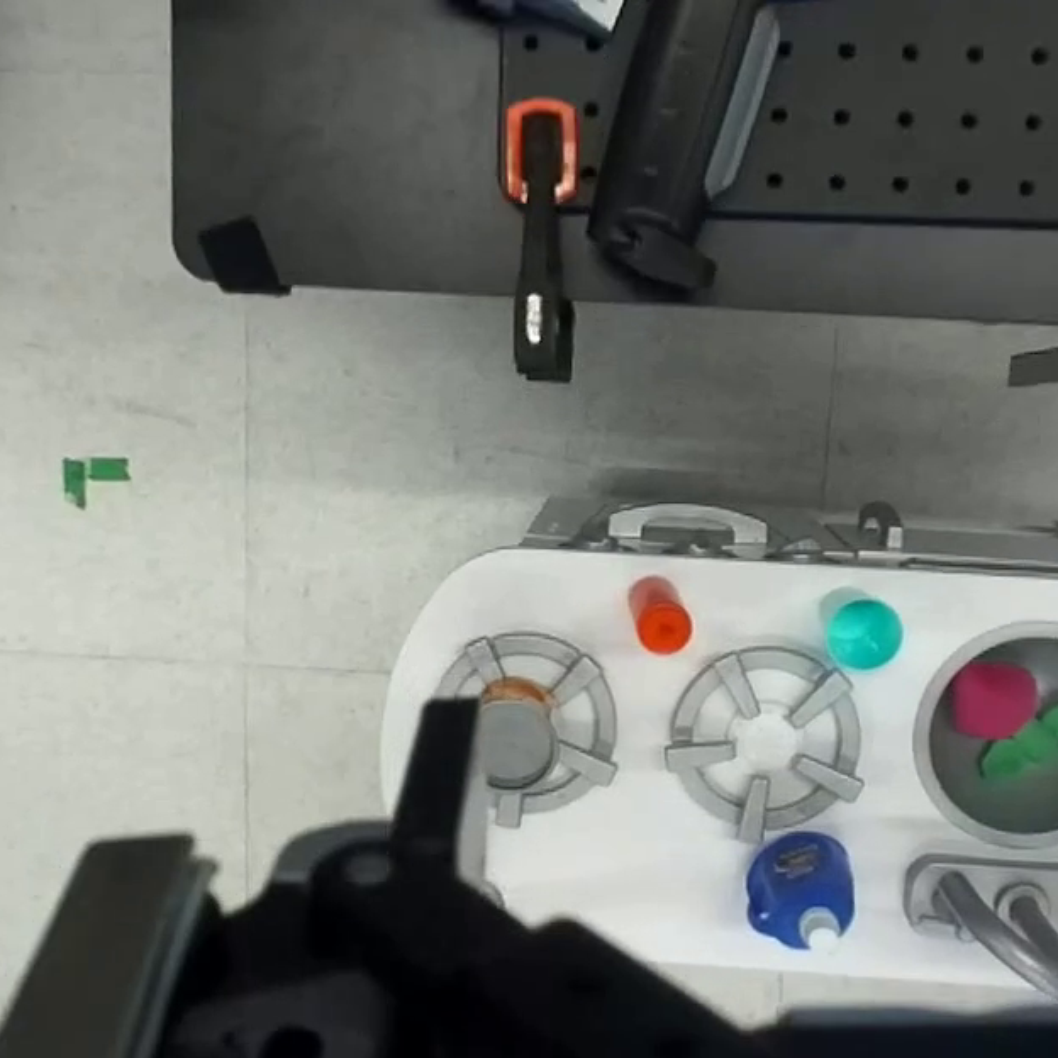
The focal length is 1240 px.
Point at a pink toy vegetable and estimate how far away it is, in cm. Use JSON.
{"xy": [994, 699], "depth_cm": 86.2}
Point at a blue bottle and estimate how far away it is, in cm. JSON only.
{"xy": [801, 887], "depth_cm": 84.3}
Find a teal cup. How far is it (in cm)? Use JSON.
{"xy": [863, 629], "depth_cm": 82.3}
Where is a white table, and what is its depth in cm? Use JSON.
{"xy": [638, 880], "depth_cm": 90.6}
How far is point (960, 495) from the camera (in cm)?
129.3
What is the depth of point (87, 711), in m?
1.397
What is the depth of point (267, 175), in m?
0.543
